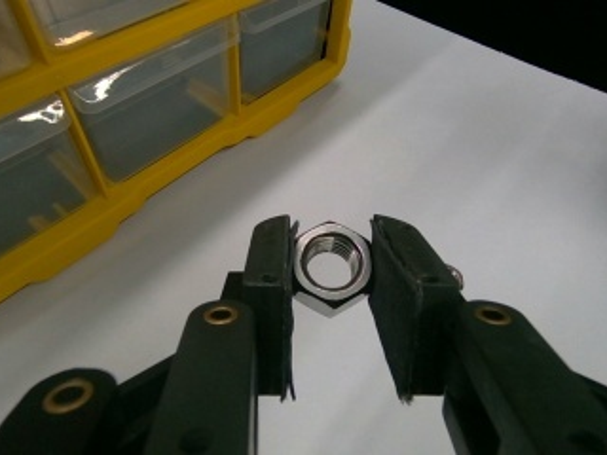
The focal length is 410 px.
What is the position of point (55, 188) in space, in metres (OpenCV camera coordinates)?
(-0.145, -0.023, 0.235)

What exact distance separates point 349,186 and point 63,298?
21.2 centimetres

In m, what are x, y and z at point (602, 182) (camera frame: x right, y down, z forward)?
(0.248, -0.037, 0.348)

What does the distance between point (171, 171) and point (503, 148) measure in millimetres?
281

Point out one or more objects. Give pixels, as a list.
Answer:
- steel hex nut (331, 268)

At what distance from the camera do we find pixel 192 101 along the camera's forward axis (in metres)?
0.29

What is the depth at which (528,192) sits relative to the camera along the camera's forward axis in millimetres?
335

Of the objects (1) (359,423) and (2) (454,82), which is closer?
(1) (359,423)

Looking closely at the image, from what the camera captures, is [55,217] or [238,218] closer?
[55,217]

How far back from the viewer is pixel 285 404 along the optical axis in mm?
221

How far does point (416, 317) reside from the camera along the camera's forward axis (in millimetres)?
66

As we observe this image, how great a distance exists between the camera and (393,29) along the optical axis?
1.576 ft

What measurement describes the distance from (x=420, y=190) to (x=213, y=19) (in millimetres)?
193

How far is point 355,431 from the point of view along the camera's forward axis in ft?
0.71

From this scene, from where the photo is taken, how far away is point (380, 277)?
0.272 ft

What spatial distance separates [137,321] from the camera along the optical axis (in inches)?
9.48

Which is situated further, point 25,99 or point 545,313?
point 545,313

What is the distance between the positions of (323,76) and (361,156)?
0.09 meters
